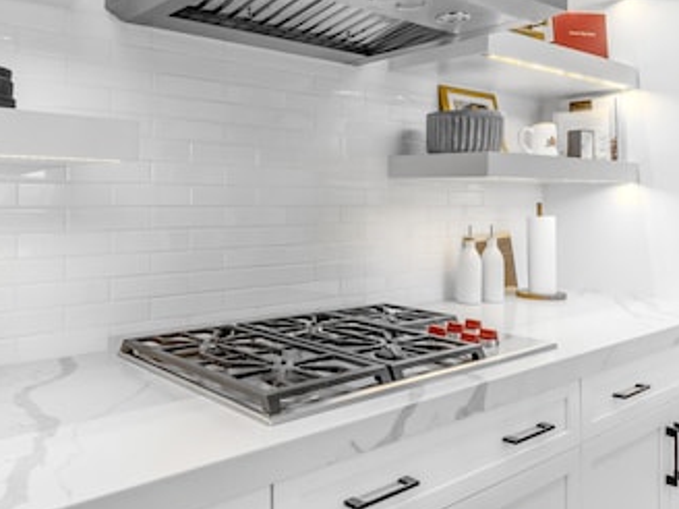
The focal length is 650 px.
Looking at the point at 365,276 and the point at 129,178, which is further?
the point at 365,276

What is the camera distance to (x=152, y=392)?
4.10 ft

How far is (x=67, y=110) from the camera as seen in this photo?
1440 mm

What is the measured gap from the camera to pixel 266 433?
1.06m

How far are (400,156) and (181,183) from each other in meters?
0.85

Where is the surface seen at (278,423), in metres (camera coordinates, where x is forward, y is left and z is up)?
(1.10, 0.11, -0.28)

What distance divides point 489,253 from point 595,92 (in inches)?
34.6

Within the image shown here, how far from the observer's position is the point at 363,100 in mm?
2177

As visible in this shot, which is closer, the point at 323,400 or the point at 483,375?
the point at 323,400

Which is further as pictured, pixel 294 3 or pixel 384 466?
pixel 294 3

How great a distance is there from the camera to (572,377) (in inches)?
67.1

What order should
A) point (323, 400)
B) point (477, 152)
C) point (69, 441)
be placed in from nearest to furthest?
point (69, 441), point (323, 400), point (477, 152)

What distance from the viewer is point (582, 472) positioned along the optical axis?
1.78 metres

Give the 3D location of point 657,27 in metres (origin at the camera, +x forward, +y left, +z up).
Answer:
(2.70, -1.18, 0.87)

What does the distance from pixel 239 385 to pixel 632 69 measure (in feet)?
7.22

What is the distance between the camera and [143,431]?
1.04 meters

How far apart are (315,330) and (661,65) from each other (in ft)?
6.01

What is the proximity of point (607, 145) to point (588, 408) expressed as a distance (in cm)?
131

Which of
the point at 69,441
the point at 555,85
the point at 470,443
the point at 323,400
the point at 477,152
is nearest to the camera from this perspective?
the point at 69,441

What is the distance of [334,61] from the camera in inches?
79.0

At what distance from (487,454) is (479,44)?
1068 millimetres

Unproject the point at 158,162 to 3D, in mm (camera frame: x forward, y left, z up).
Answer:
(1645, 476, 242)

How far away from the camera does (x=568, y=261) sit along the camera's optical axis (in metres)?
2.98
